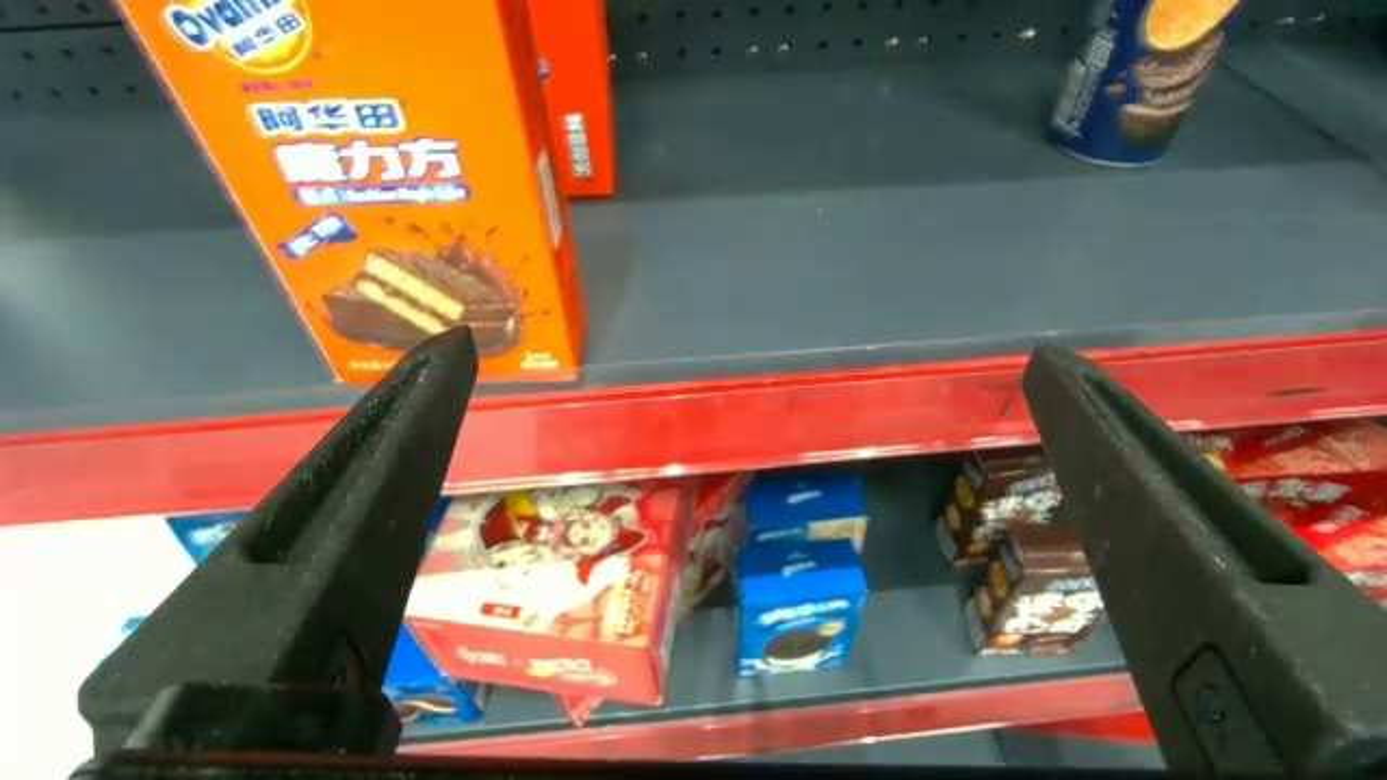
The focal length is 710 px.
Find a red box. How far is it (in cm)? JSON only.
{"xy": [547, 586], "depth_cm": 37.7}
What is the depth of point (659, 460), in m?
0.279
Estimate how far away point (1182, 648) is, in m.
0.082
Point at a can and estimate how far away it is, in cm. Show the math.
Location: (1143, 63)
Edge pixels: (1081, 50), (1195, 93)
Size in the image = sqrt((1195 - 1081)^2 + (93 - 50)^2) = 122 px
Actual size: about 6.3 cm
Depth = focal length * actual size / size in the image = 710 * 6.3 / 122 = 36.7 cm
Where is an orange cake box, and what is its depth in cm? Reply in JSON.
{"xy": [363, 109], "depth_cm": 19.4}
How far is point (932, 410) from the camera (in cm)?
28.4
